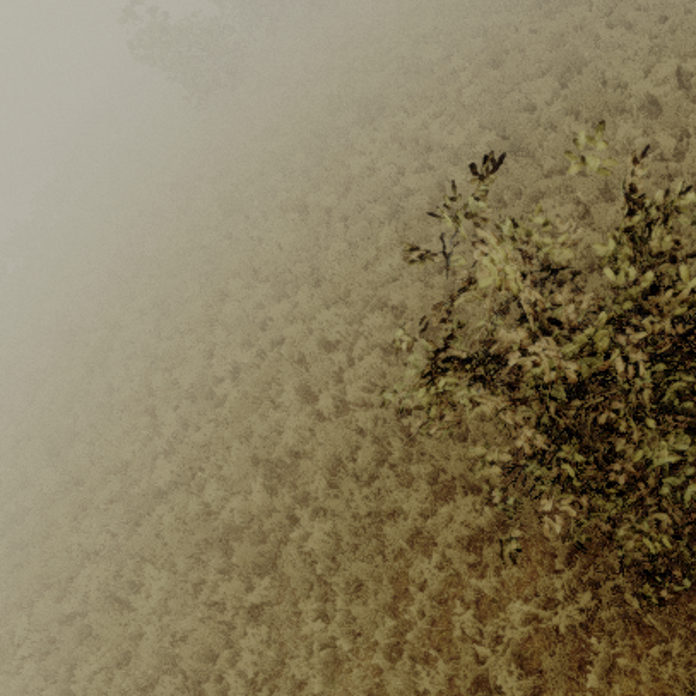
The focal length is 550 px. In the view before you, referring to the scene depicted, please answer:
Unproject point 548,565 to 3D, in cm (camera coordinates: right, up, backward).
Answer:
(246, -262, -688)

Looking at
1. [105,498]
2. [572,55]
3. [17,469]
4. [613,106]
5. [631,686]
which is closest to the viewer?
[631,686]

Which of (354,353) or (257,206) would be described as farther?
(257,206)

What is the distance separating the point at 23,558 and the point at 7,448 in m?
5.17

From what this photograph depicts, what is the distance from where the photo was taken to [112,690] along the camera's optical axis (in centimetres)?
962

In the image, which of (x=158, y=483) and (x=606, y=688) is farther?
(x=158, y=483)

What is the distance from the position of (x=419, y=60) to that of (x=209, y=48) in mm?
15956

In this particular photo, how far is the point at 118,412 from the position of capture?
14839 millimetres

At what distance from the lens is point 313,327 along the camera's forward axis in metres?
11.5

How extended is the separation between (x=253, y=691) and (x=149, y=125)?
108 ft

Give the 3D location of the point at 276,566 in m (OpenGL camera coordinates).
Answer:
(-1.14, -3.50, -9.39)

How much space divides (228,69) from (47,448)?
65.6 feet

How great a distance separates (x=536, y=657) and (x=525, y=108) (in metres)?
10.9

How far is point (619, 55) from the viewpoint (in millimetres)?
10854

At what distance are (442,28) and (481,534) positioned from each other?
51.9 feet

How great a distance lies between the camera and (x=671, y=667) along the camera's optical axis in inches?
213

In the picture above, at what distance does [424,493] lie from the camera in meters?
8.12

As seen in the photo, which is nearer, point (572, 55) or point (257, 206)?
point (572, 55)

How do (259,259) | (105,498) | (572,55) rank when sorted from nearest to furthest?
(572,55), (105,498), (259,259)

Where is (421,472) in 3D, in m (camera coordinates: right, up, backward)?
(1.10, -1.80, -8.26)

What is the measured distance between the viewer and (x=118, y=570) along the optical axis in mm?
11316

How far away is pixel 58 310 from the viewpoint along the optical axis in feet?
74.0

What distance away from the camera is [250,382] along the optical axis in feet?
40.1
